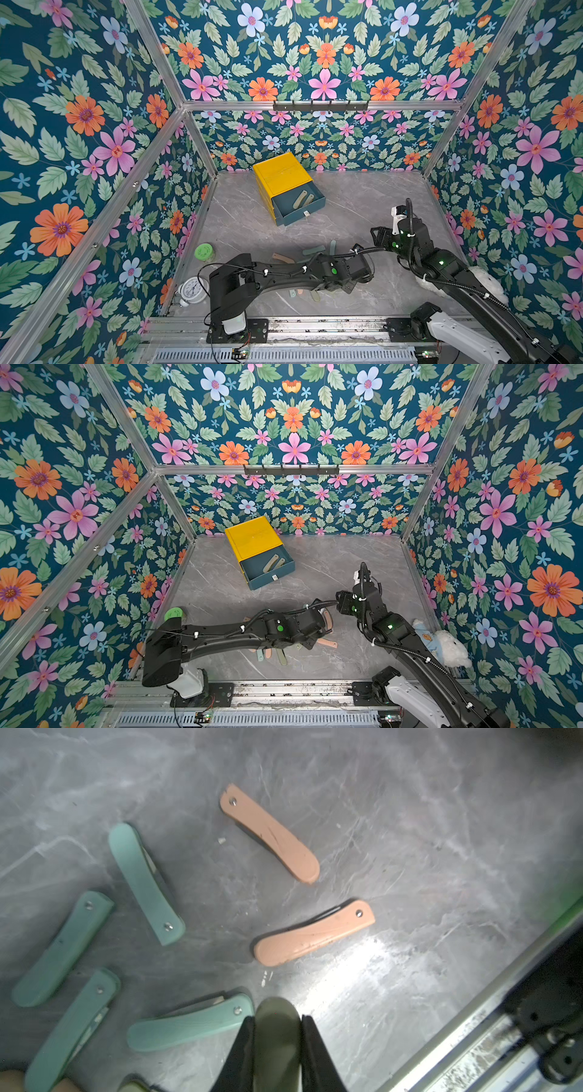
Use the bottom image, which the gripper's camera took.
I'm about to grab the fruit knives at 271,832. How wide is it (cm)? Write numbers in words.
two centimetres
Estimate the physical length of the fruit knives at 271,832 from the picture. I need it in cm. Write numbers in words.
ten centimetres
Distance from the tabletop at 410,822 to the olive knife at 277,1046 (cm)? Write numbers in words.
nineteen centimetres
